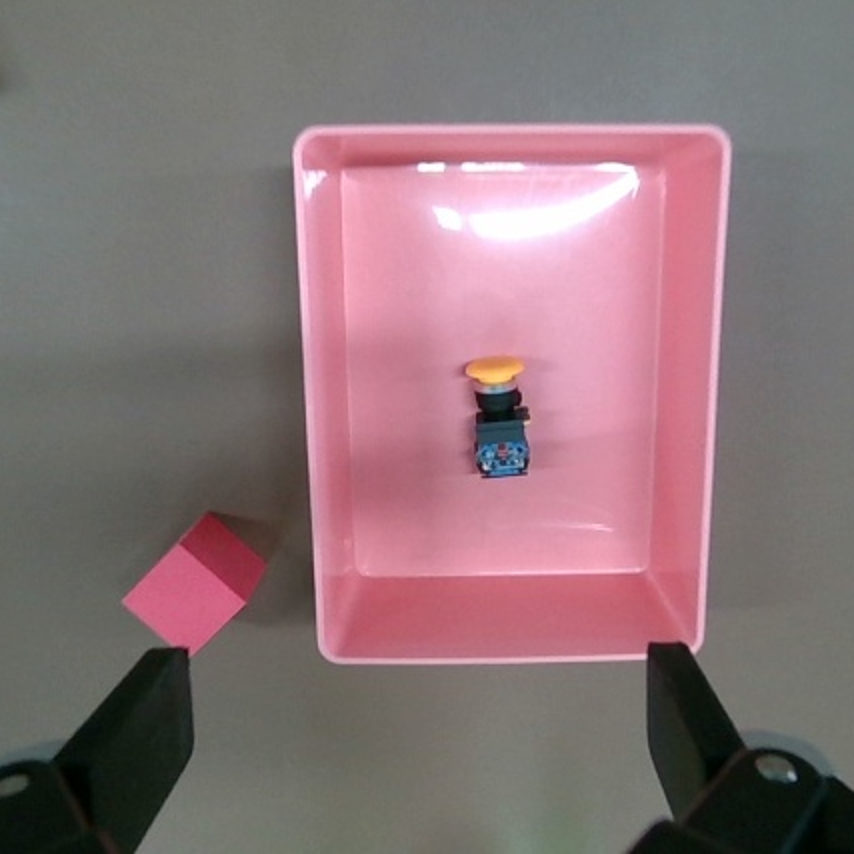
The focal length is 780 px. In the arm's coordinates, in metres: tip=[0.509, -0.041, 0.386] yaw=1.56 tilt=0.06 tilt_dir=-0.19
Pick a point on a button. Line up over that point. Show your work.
Button: at (503, 421)
Spot straight below the gripper: (455, 365)
Gap right in the picture ≈ 0.031 m
Gap up in the picture ≈ -0.034 m
Picture right, in the arm's axes = (cos(yaw), sin(yaw)) = (cos(1.56), sin(1.56)) = (0.011, 1.000)
Picture up, in the arm's axes = (-sin(yaw), cos(yaw)) = (-1.000, 0.011)
Move = gap right × picture right + gap up × picture up = 0.031 × (0.011, 1.000) + (-0.034) × (-1.000, 0.011) = (0.034, 0.031) m
New position = tip + move = (0.509, -0.041) + (0.034, 0.031) = (0.543, -0.010) m
Length of the move = √(0.034² + 0.031²) = 0.046 m
Lined up to begin with (within 0.02 m)? 0.046 ≥ 0.02, so no
